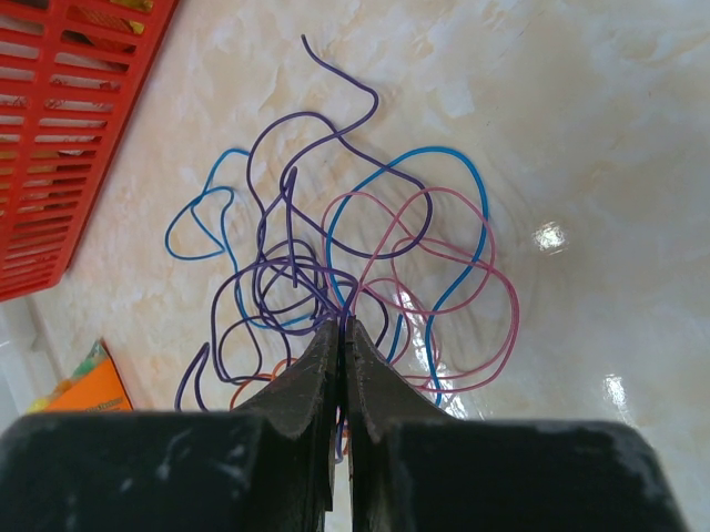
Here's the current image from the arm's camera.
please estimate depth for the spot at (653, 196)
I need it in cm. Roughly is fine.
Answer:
13 centimeters
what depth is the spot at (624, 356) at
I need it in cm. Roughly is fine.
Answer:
15 centimeters
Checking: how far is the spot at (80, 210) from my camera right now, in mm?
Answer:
350 millimeters
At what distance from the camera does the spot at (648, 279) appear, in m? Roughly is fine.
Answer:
0.14 meters
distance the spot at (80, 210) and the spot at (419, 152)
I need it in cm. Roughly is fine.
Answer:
30 centimeters
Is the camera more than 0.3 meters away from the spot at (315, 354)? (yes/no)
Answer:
no
